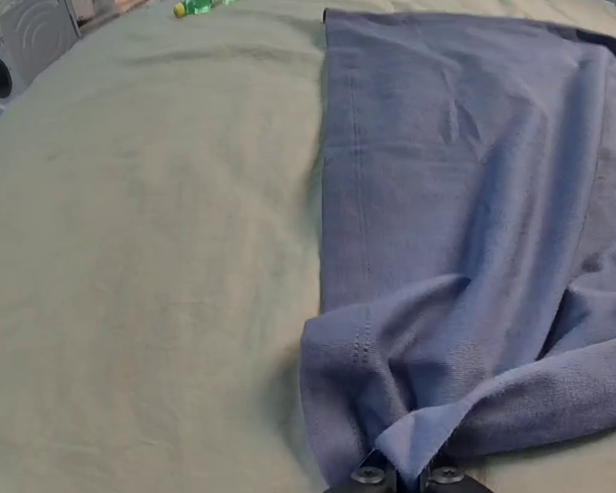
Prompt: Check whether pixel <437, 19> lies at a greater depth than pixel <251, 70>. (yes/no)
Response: yes

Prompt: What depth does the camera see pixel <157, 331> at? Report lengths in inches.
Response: approx. 6.1 inches

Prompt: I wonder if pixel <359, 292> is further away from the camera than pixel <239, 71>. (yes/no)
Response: no

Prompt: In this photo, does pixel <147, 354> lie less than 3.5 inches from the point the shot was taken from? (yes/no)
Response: no

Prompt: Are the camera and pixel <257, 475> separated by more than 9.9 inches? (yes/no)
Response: no

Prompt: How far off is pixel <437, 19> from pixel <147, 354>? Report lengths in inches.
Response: approx. 17.1 inches

